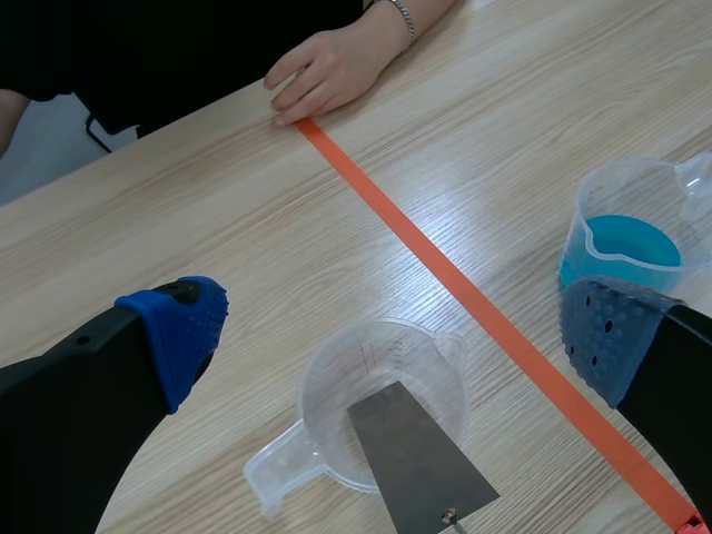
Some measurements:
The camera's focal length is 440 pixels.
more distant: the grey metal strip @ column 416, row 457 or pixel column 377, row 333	pixel column 377, row 333
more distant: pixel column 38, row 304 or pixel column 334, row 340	pixel column 38, row 304
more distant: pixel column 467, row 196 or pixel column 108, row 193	pixel column 108, row 193
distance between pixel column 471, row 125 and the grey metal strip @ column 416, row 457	36.1cm
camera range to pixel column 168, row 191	46.5cm
